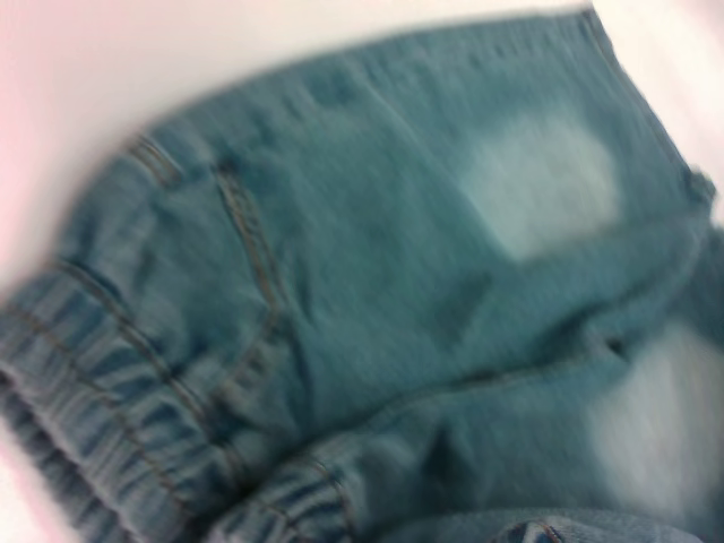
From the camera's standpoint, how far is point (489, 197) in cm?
38.1

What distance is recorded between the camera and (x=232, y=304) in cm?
26.2

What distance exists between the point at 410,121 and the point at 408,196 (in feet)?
0.17

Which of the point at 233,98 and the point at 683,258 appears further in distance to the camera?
the point at 683,258

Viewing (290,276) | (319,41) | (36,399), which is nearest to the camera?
(36,399)

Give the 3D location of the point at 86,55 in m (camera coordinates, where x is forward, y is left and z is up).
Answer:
(0.285, 0.109, 0.090)

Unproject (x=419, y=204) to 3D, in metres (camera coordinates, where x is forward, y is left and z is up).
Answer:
(0.339, -0.032, 0.035)

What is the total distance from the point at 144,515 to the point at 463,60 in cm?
31.5

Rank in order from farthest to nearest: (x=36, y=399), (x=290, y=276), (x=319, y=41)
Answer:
(x=319, y=41) → (x=290, y=276) → (x=36, y=399)

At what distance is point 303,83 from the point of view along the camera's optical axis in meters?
0.33

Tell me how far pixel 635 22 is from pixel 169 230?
494 millimetres

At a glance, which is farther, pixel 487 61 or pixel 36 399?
pixel 487 61

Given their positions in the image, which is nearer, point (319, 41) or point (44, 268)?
point (44, 268)

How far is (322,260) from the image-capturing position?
11.55 inches

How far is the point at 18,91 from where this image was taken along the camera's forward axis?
263 millimetres

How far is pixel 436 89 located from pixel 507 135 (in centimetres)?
5.4

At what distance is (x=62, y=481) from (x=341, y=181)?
0.17 m

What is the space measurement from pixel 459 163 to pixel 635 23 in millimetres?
319

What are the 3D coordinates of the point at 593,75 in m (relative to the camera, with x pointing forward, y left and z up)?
(0.502, -0.172, 0.144)

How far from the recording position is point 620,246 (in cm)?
42.6

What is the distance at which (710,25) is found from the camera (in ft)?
2.26

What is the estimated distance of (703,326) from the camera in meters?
0.45

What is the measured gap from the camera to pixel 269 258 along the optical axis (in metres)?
0.28
